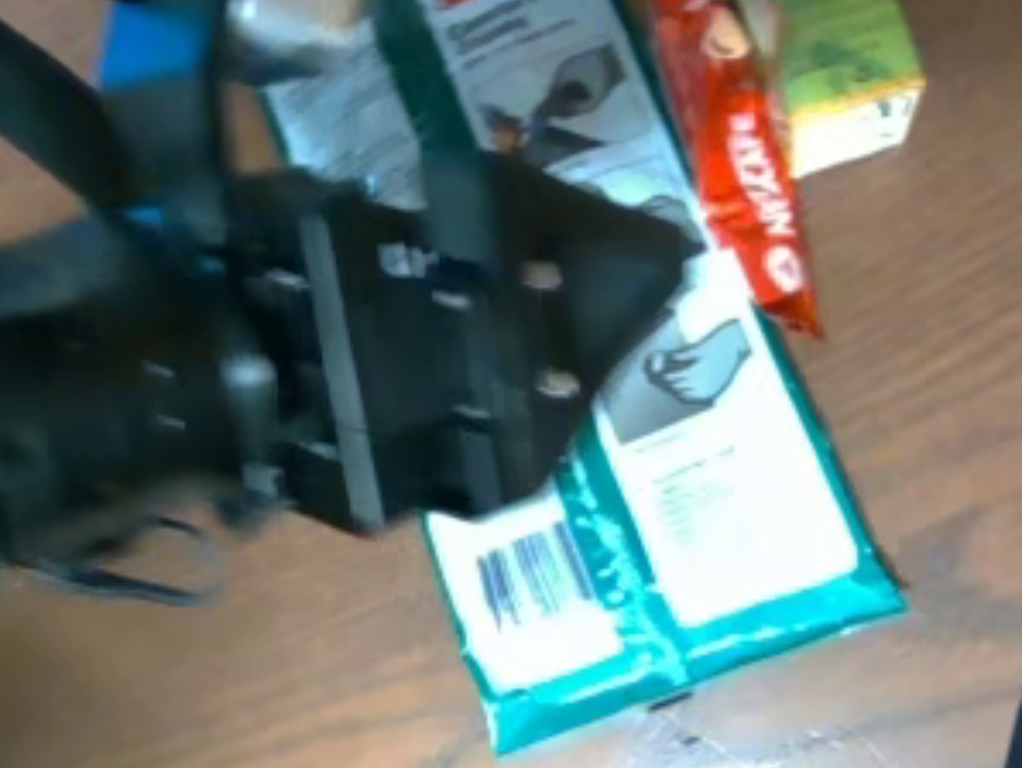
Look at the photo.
How wide is the white barcode strip @ [536, 584], so I know how far to open the claw?
A. 0.052 m
B. 0.033 m
B.
What depth would a depth sensor at the camera report for the green pouch @ [680, 560]?
A. 0.569 m
B. 0.354 m
C. 0.913 m
D. 0.220 m
B.
the depth at the white barcode strip @ [536, 584]?
A. 0.367 m
B. 0.678 m
A.
